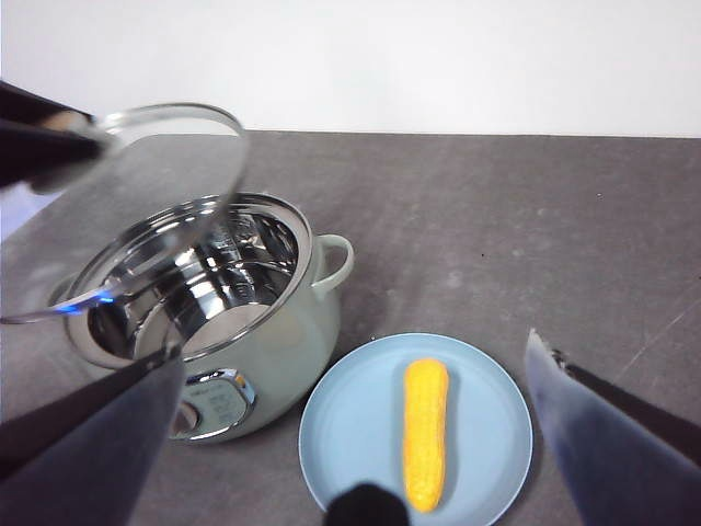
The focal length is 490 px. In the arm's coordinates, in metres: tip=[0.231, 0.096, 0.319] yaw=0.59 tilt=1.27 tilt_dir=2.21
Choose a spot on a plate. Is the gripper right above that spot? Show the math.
Plate: pixel (352, 427)
Where the gripper would land: below the image
Error right in the image ≈ -0.047 m
Error up in the image ≈ 0.171 m
Image right, in the arm's axes = (cos(yaw), sin(yaw)) = (cos(0.59), sin(0.59)) = (0.831, 0.556)
Image up, in the arm's axes = (-sin(yaw), cos(yaw)) = (-0.556, 0.831)
Move = error right · image right + error up · image up = -0.047 · (0.831, 0.556) + 0.171 · (-0.556, 0.831) = (-0.134, 0.116) m
Target = tip + move = (0.231, 0.096) + (-0.134, 0.116) = (0.097, 0.212) m
Distance to move = √((-0.134)² + 0.116²) = 0.177 m
Lined up (within 0.02 m)? 0.177 ≥ 0.02, so no
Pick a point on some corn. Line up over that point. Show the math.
Corn: pixel (427, 380)
Where the gripper would land: below the image
Error right in the image ≈ 0.026 m
Error up in the image ≈ 0.188 m
Image right, in the arm's axes = (cos(yaw), sin(yaw)) = (cos(0.59), sin(0.59)) = (0.831, 0.556)
Image up, in the arm's axes = (-sin(yaw), cos(yaw)) = (-0.556, 0.831)
Move = error right · image right + error up · image up = 0.026 · (0.831, 0.556) + 0.188 · (-0.556, 0.831) = (-0.083, 0.171) m
Target = tip + move = (0.231, 0.096) + (-0.083, 0.171) = (0.148, 0.267) m
Distance to move = √((-0.083)² + 0.171²) = 0.190 m
Lined up already (within 0.02 m)? 0.190 ≥ 0.02, so no
